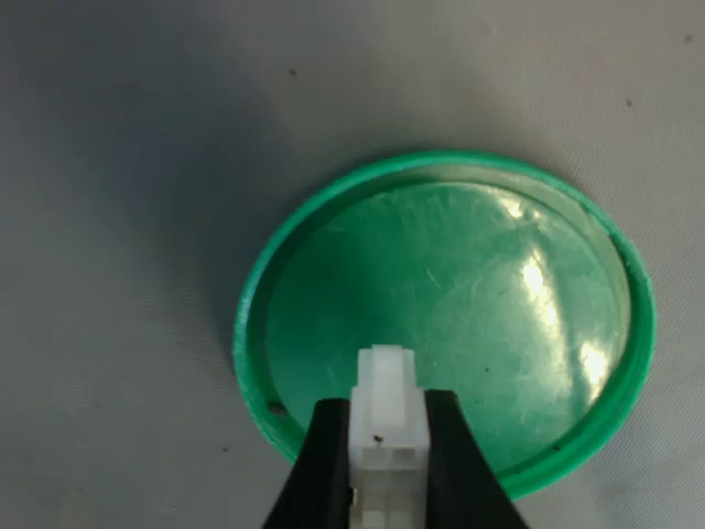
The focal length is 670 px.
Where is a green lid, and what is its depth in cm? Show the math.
Pixel: (463, 299)
Opposite edges: (247, 283), (652, 353)
Apparent size = sqrt((652 - 247)^2 + (353 - 283)^2) = 411 px
Real size ≈ 8.7 cm
Depth = focal length * real size / apparent size = 670 * 8.7 / 411 = 14.2 cm
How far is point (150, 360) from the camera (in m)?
0.15
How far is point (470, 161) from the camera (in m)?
0.13
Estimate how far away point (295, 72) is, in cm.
12.5
